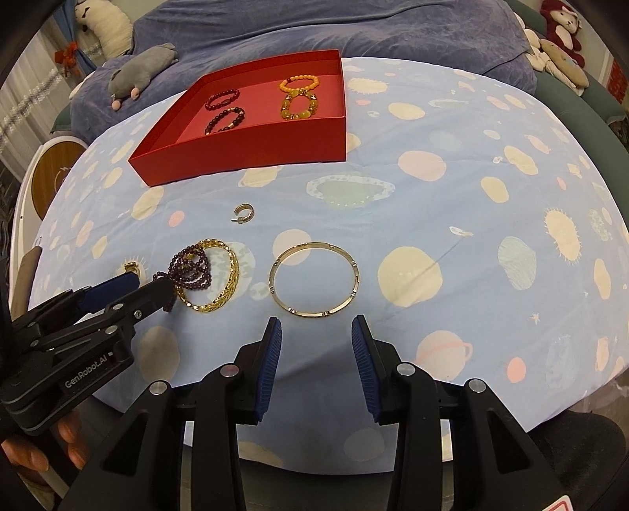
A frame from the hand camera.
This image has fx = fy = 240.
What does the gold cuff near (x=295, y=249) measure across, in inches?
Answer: Best guess: 2.5 inches.
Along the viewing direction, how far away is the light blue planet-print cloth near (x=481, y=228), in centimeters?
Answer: Somewhere near 16.5 centimeters.
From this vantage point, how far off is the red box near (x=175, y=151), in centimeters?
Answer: Around 19.3 centimeters.
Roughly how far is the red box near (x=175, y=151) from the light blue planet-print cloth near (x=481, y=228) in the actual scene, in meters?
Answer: ~0.287 meters
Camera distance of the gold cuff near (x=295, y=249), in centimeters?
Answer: Around 17.7 centimeters.
